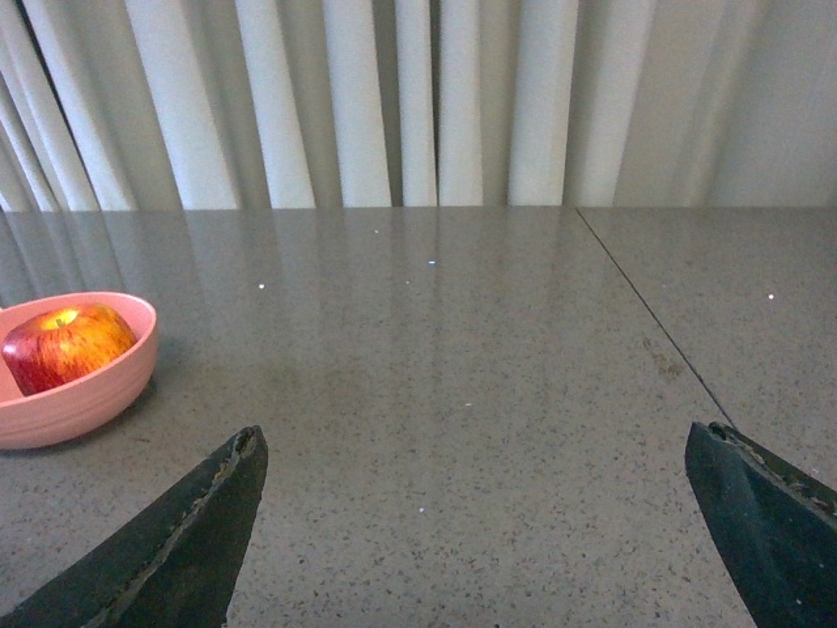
Query: What's the forward offset of the bowl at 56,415 from the fingertips along the tool axis? Round it.
Result: 15 cm
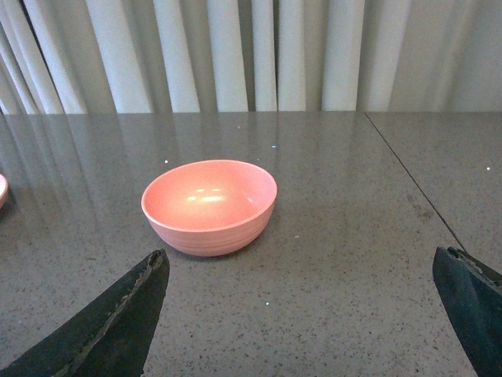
Query: What's the forward offset of the bowl at 208,207 from the fingertips along the tool axis? Round it.
Result: 25 cm
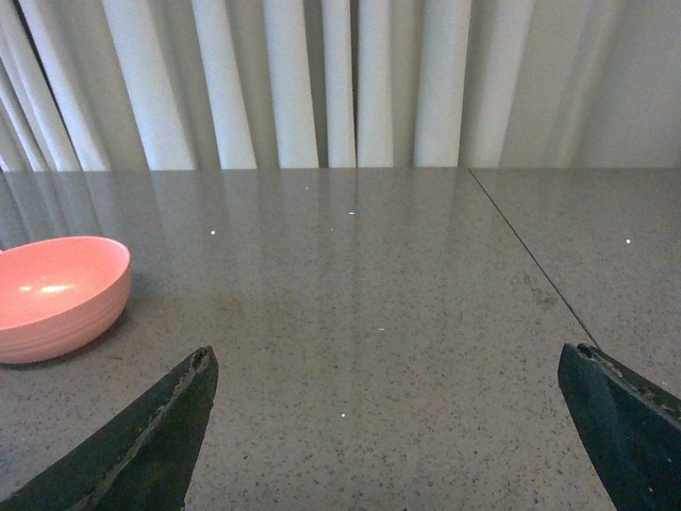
Query: What's the forward offset of the bowl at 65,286 from the fingertips along the tool axis? Round it.
Result: 25 cm
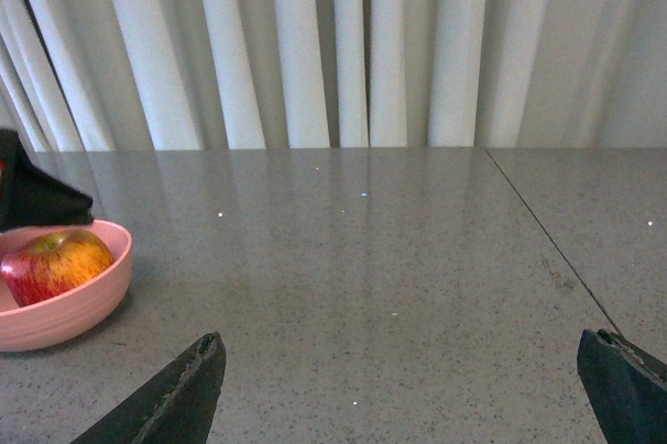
Query: What's the forward offset of the apple from the fingertips along the tool axis? Round it.
Result: 19 cm
